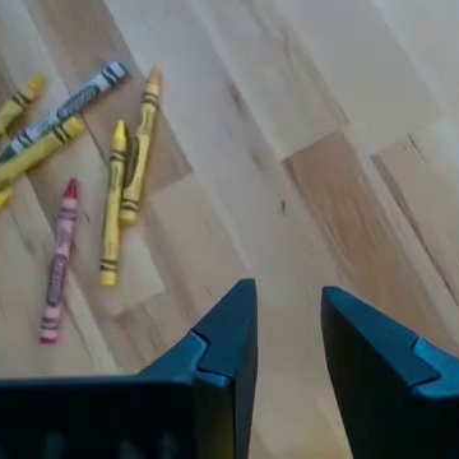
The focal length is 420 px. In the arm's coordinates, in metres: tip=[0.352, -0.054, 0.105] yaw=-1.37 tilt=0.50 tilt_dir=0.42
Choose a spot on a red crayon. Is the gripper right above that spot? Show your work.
Red crayon: at (66, 218)
Going straight down, the gripper lands at: (305, 291)
Error right in the picture ≈ -0.132 m
Error up in the picture ≈ 0.039 m
Picture right, in the arm's axes = (cos(yaw), sin(yaw)) = (cos(-1.37), sin(-1.37)) = (0.199, -0.980)
Picture up, in the arm's axes = (-sin(yaw), cos(yaw)) = (0.980, 0.199)
Move = error right × picture right + error up × picture up = -0.132 × (0.199, -0.980) + 0.039 × (0.980, 0.199) = (0.012, 0.137) m
Target = tip + move = (0.352, -0.054) + (0.012, 0.137) = (0.364, 0.083) m
Length of the move = √(0.012² + 0.137²) = 0.138 m
Lined up (within 0.02 m)? 0.138 ≥ 0.02, so no
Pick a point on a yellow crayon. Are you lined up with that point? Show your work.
Yellow crayon: at (15, 106)
Going straight down, the gripper lands at: (305, 291)
Error right in the picture ≈ -0.165 m
Error up in the picture ≈ 0.105 m
Picture right, in the arm's axes = (cos(yaw), sin(yaw)) = (cos(-1.37), sin(-1.37)) = (0.199, -0.980)
Picture up, in the arm's axes = (-sin(yaw), cos(yaw)) = (0.980, 0.199)
Move = error right × picture right + error up × picture up = -0.165 × (0.199, -0.980) + 0.105 × (0.980, 0.199) = (0.070, 0.183) m
Target = tip + move = (0.352, -0.054) + (0.070, 0.183) = (0.422, 0.129) m
Length of the move = √(0.070² + 0.183²) = 0.196 m
Lined up (within 0.02 m)? 0.196 ≥ 0.02, so no
